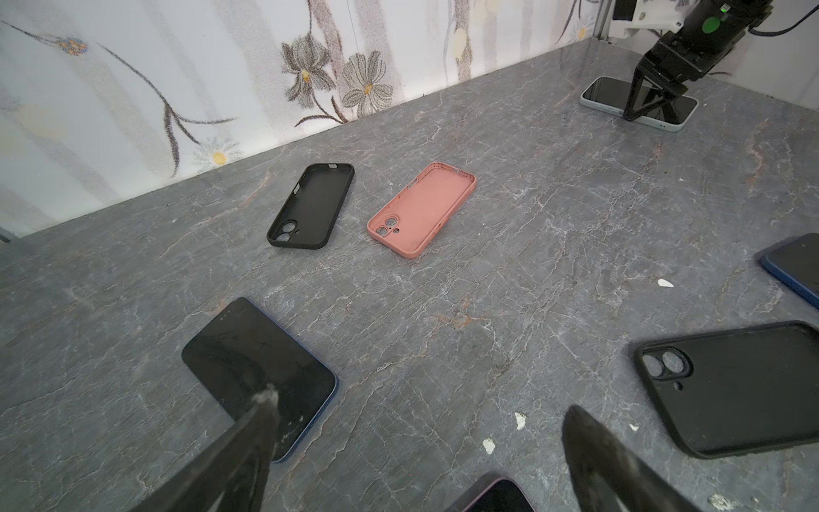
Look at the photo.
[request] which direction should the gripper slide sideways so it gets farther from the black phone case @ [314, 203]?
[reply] right
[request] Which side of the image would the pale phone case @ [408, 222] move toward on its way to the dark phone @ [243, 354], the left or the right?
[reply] left
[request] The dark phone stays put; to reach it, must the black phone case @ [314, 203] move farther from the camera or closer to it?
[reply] closer
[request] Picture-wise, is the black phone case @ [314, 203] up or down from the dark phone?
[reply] up
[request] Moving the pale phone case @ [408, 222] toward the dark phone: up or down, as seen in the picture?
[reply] down
